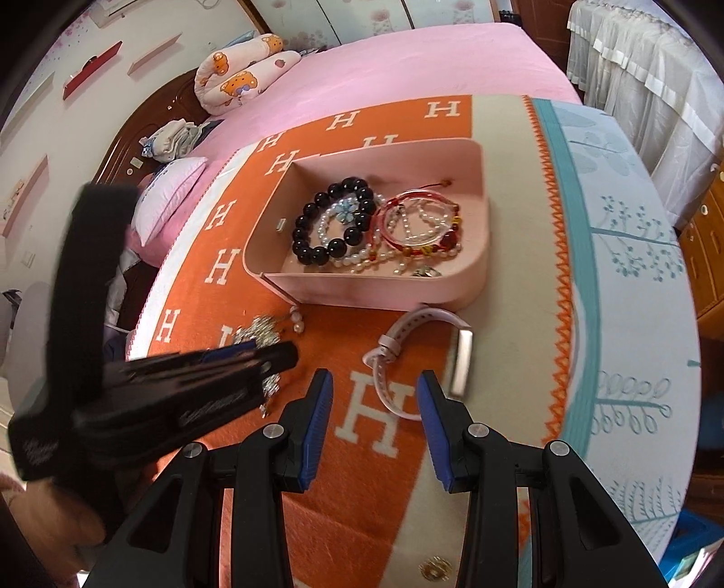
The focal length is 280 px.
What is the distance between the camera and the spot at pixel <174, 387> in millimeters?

Approximately 75 mm

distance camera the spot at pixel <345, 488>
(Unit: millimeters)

Approximately 151 mm

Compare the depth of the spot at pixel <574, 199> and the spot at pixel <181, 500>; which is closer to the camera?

The spot at pixel <181, 500>

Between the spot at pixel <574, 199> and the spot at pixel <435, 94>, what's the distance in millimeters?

Approximately 565 mm

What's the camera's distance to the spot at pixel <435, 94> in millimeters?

Approximately 524 mm

